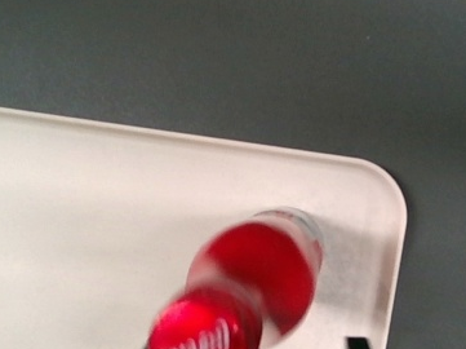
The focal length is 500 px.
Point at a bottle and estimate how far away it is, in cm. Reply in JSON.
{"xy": [218, 331], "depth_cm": 12.1}
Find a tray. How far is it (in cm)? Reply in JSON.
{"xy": [32, 238], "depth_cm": 33.3}
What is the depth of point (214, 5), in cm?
31.5
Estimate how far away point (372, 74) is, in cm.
30.6
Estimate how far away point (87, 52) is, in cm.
32.5
